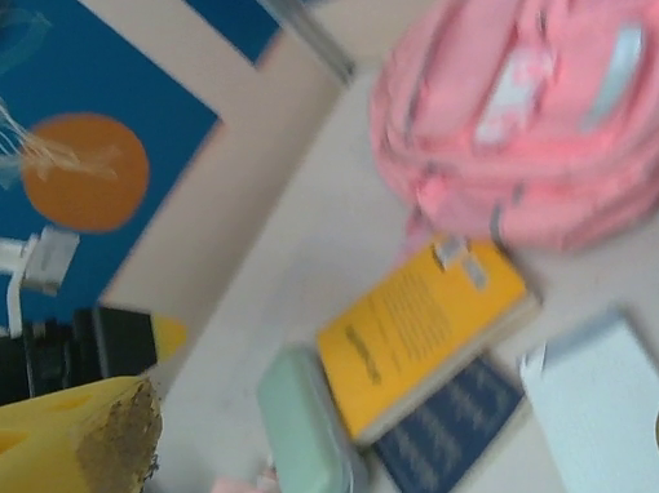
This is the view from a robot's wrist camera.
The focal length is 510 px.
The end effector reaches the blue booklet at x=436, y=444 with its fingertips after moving 2.5 cm to the right, 27.6 cm down and 21.9 cm forward.
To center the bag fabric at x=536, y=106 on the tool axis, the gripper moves 12.2 cm to the right and 4.5 cm down.
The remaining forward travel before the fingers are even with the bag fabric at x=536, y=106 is 40.7 cm.
